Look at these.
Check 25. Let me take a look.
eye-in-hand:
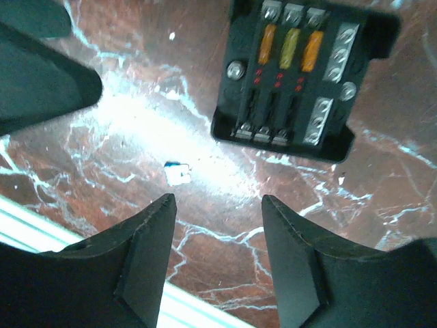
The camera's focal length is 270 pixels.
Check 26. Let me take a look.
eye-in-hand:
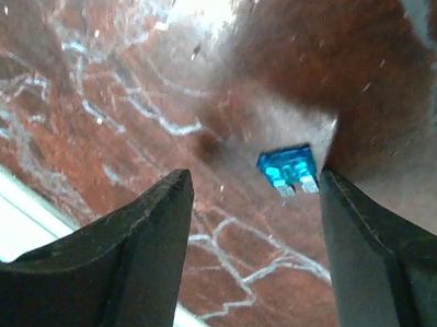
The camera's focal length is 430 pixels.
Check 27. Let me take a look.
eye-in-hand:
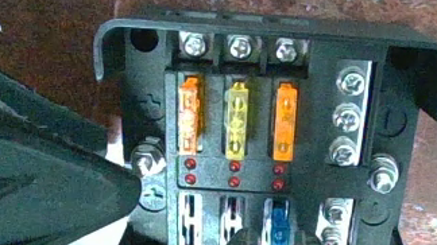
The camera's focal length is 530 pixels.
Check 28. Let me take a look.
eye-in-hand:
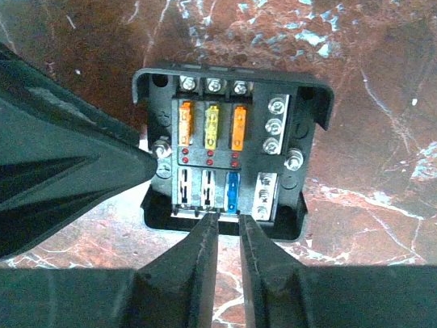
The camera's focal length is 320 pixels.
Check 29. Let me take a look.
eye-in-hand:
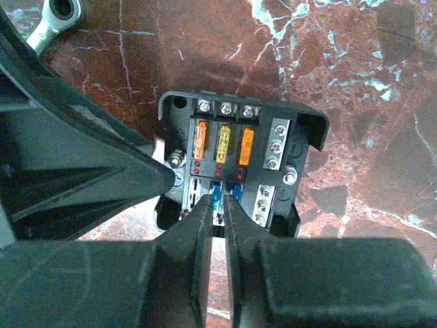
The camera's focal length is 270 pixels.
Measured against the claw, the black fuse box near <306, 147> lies right.
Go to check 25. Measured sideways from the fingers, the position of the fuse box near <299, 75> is two inches to the right.
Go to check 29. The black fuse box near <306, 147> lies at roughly six inches from the camera.
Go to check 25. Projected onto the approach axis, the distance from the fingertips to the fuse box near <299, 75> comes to two inches.
